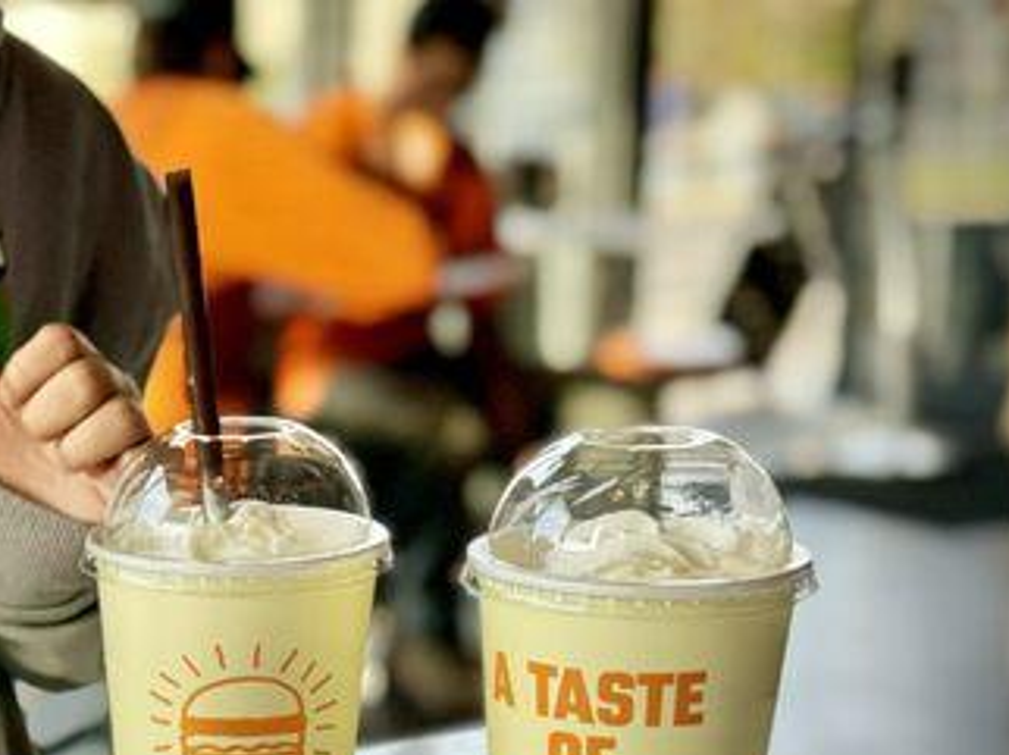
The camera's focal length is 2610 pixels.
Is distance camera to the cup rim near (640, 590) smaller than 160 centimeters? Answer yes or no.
yes

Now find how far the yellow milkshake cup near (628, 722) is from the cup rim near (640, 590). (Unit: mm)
38 millimeters or so.

